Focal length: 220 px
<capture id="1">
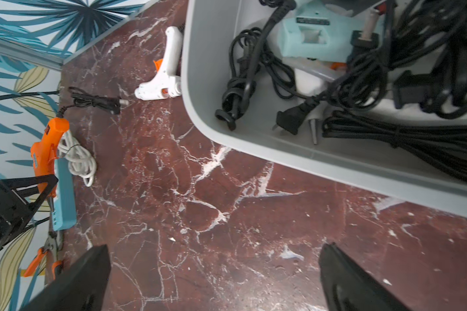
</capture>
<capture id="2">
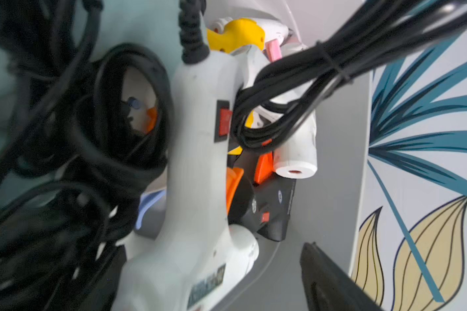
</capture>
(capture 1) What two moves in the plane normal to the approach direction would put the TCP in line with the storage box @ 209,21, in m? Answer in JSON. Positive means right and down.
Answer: {"right_m": -0.005, "down_m": -0.078}
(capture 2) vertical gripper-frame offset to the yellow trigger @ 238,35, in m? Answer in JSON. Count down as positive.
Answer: {"down_m": -0.072}
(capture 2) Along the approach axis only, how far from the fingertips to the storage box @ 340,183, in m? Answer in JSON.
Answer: {"estimate_m": 0.141}
